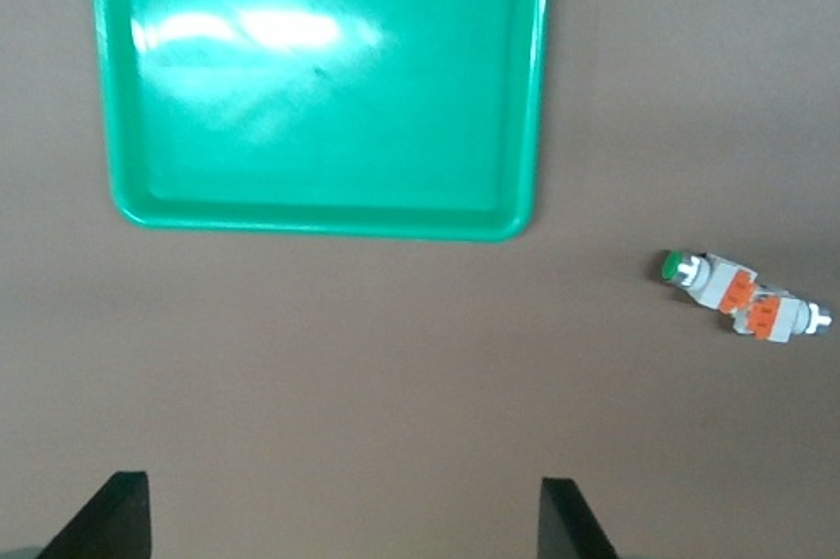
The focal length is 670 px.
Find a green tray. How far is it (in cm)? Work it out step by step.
Position in the image: (322, 52)
Edges: (100, 61), (541, 61)
Size in the image = 541 − 100 = 441 px
Real size ≈ 33.5 cm
Distance = focal length × real size / size in the image = 670 × 33.5 / 441 = 50.9 cm
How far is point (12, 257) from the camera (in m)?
0.59
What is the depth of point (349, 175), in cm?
53.9
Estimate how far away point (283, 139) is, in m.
0.54
